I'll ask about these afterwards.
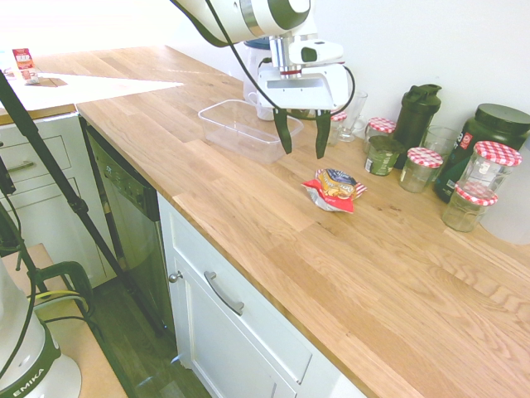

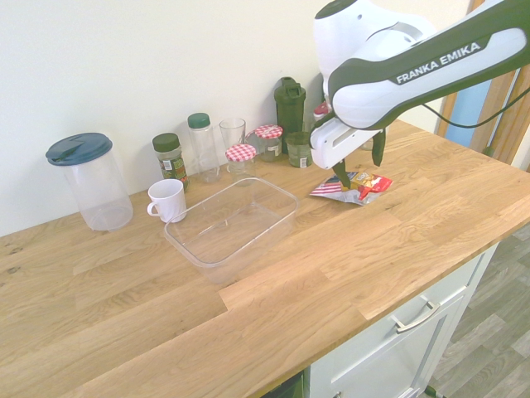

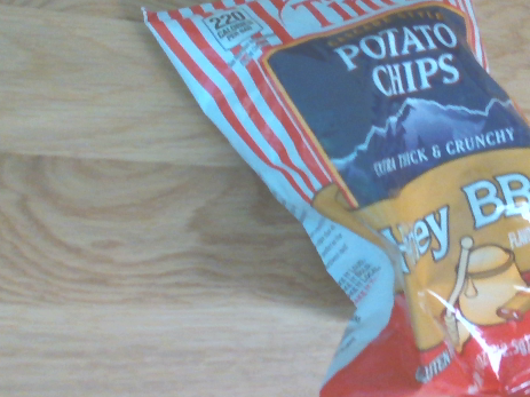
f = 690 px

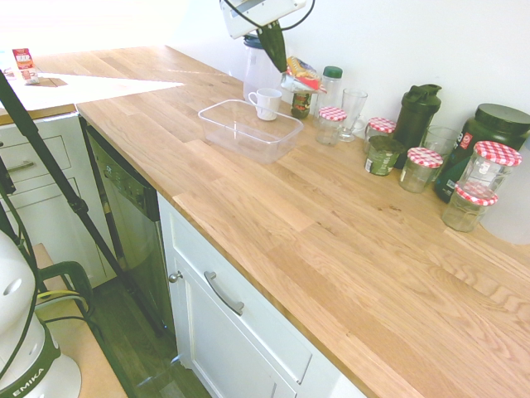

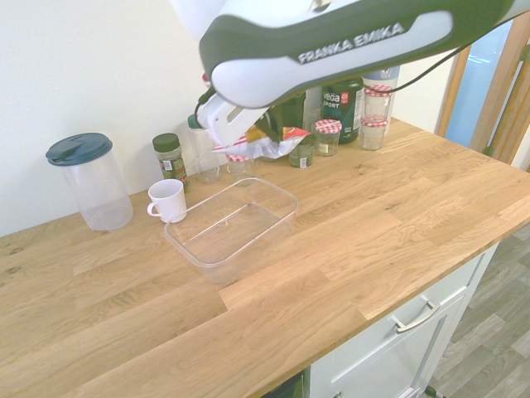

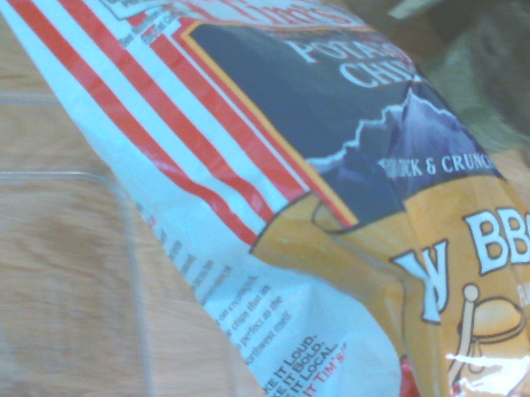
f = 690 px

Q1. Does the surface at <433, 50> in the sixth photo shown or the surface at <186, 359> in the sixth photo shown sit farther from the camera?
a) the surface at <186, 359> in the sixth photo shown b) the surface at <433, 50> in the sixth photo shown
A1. b

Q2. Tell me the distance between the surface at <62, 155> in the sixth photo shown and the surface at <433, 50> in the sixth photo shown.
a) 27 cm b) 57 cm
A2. a

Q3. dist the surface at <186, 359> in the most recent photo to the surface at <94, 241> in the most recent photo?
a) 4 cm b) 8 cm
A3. b

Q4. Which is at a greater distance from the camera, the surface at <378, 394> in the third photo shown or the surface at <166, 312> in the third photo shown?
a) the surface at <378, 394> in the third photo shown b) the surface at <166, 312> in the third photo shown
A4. b

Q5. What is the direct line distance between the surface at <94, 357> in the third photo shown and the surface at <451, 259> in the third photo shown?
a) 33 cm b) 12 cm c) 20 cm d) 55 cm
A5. b

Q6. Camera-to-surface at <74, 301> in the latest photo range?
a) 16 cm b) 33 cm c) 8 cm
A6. b

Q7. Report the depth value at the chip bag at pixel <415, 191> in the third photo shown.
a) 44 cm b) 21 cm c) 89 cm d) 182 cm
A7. b

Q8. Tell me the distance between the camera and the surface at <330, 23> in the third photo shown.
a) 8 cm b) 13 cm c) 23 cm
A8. c

